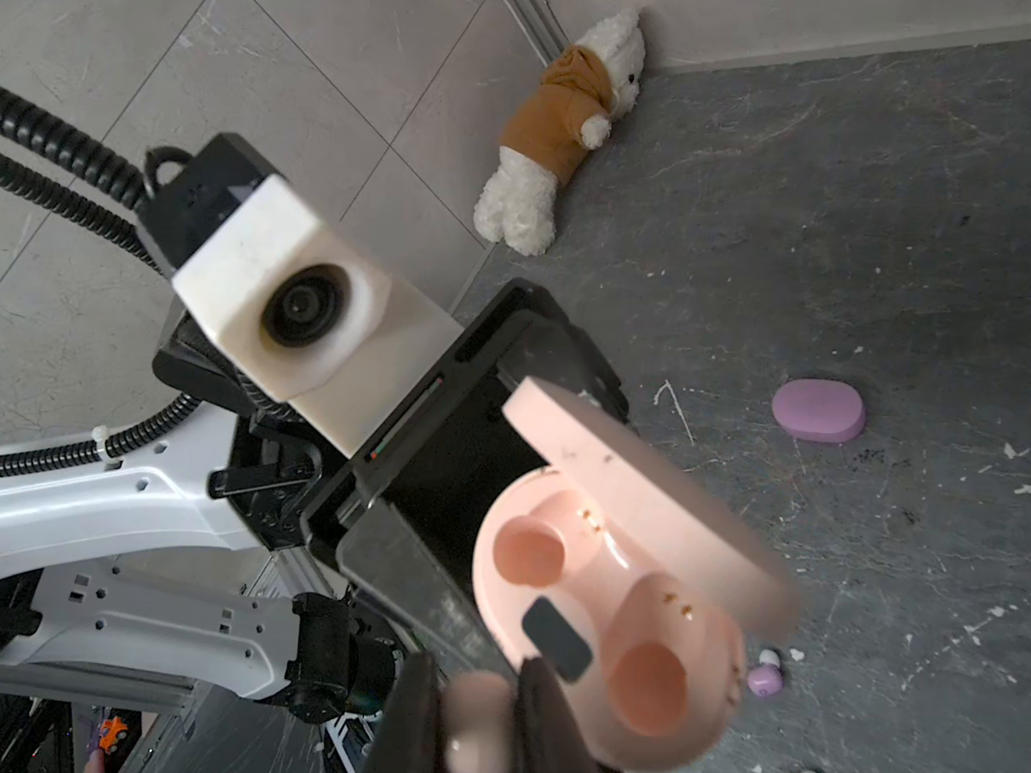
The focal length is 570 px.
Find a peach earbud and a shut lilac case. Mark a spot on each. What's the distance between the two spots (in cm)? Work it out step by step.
Peach earbud: pixel (477, 723), depth: about 8.2 cm
Shut lilac case: pixel (817, 409), depth: about 42.2 cm
Difference in the image plane: about 24.7 cm
Depth difference = 42.2 - 8.2 = 34.0 cm
Straight-line distance = sqrt(difference in the image plane^2 + depth difference^2) = sqrt(24.7^2 + 34.0^2) = 42.0 cm
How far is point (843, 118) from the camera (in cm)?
55.2
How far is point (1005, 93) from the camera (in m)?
0.466
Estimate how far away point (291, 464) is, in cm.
25.5
